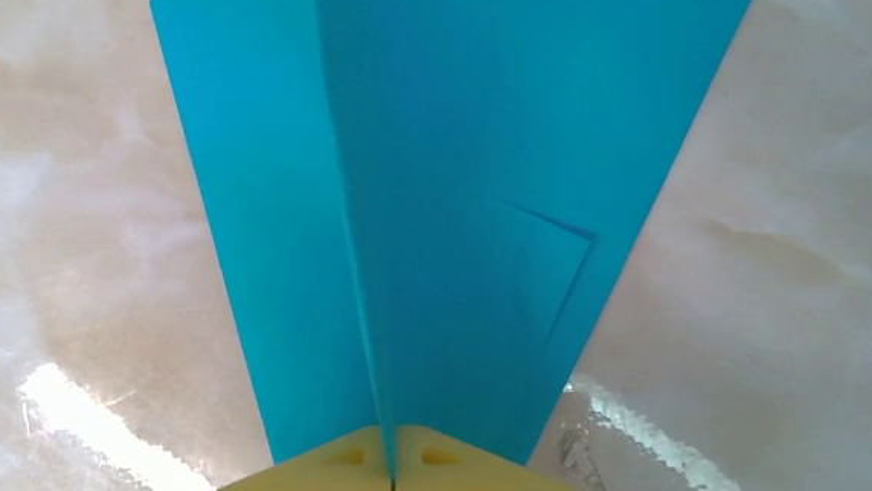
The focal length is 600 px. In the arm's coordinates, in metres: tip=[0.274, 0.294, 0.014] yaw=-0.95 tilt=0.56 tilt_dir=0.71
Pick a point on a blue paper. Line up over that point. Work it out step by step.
Blue paper: pixel (442, 63)
Spot straight below the gripper: (400, 444)
Gap right in the picture ≈ 0.008 m
Gap up in the picture ≈ 0.064 m
Picture right, in the arm's axes = (cos(yaw), sin(yaw)) = (cos(-0.95), sin(-0.95)) = (0.582, -0.813)
Picture up, in the arm's axes = (-sin(yaw), cos(yaw)) = (0.813, 0.582)
Move = gap right × picture right + gap up × picture up = 0.008 × (0.582, -0.813) + 0.064 × (0.813, 0.582) = (0.057, 0.031) m
New position = tip + move = (0.274, 0.294) + (0.057, 0.031) = (0.331, 0.325) m
Length of the move = √(0.057² + 0.031²) = 0.065 m
Lined up to begin with (within 0.02 m)? 0.065 ≥ 0.02, so no
